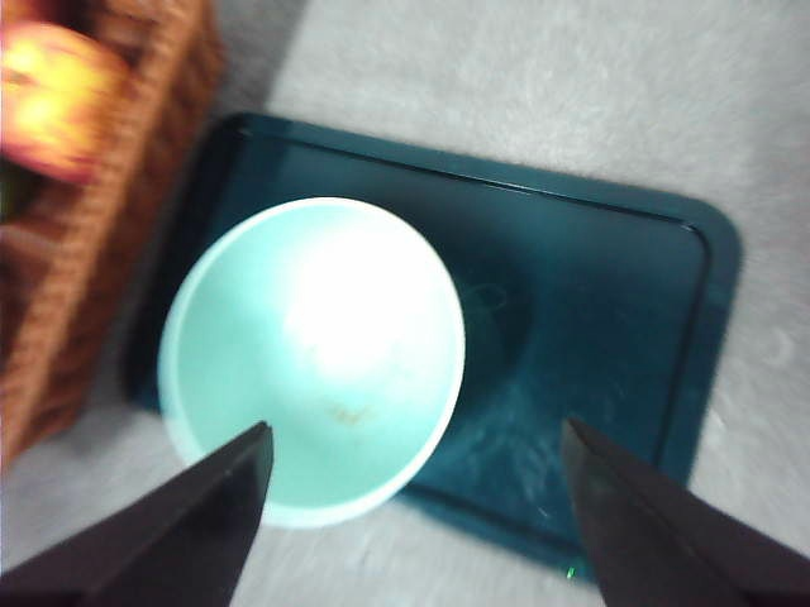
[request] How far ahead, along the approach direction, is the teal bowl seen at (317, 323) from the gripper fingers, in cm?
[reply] Roughly 14.8 centimetres.
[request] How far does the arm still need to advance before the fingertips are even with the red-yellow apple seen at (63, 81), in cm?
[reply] Roughly 16.8 centimetres.
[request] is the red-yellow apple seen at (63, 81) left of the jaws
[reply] Yes.
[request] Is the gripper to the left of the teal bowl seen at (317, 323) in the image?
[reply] No.
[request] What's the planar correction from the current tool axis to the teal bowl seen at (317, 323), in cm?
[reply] Left by 4.8 centimetres; down by 3.7 centimetres.
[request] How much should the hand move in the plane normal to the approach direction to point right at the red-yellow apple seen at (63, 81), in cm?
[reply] Left by 15.6 centimetres; up by 7.2 centimetres.
